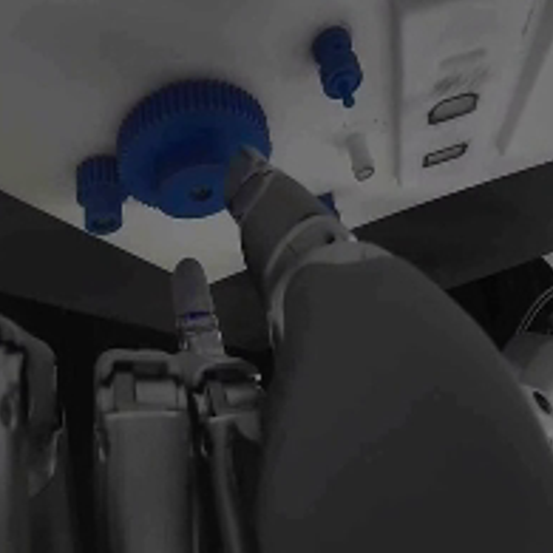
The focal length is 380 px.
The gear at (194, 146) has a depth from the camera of 0.131 metres.
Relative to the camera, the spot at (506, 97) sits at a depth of 0.159 metres.
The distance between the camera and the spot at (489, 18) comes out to 0.111 metres.
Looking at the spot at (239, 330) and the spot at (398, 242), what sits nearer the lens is the spot at (398, 242).
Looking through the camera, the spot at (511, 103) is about 0.165 metres away.
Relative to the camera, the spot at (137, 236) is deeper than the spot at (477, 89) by 0.064 metres.
